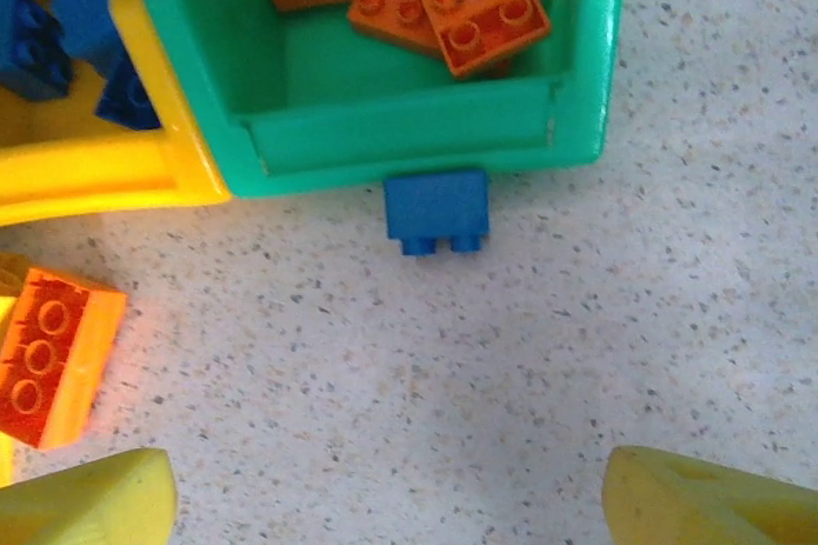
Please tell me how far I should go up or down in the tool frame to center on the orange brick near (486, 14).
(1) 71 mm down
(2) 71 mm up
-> (2)
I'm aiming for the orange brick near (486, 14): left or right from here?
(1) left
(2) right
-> (2)
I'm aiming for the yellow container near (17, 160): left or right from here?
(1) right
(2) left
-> (2)
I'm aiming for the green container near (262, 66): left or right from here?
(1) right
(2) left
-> (2)
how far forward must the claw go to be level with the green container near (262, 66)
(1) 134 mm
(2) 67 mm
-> (1)
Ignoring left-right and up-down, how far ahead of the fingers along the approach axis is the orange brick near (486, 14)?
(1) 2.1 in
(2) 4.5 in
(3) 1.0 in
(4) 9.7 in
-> (2)
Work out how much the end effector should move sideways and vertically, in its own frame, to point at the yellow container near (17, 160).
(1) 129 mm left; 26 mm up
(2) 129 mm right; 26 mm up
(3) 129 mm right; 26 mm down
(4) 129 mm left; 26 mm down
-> (1)
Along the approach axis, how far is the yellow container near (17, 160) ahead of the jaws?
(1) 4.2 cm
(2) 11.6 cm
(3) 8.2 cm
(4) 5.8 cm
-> (2)
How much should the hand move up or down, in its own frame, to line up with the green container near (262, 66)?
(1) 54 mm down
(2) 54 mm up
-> (2)
